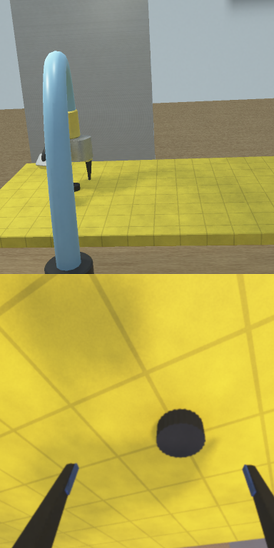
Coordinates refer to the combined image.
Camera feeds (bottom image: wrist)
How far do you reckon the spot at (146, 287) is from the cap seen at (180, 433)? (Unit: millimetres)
Looks like 78 mm.
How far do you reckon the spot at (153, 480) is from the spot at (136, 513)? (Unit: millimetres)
Looks like 74 mm.
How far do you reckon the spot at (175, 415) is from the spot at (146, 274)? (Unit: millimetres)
Looks like 73 mm.
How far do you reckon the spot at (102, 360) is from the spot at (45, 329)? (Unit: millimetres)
Looks like 31 mm.
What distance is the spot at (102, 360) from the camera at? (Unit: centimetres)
Roughly 12.3 cm.
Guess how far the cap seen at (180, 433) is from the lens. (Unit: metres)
0.128 m from the camera.
